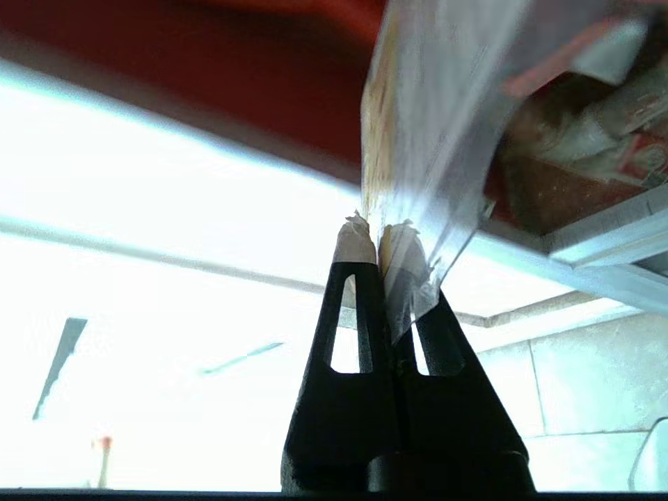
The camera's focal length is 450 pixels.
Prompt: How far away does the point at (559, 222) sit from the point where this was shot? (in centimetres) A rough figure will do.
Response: 40

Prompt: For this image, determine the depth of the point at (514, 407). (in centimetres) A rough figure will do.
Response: 147

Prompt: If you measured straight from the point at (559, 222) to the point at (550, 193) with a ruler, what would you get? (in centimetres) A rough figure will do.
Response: 3

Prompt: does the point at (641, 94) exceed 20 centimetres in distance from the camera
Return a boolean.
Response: true

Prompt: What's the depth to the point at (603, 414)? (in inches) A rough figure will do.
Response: 49

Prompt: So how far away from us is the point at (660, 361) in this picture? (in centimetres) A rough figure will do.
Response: 115

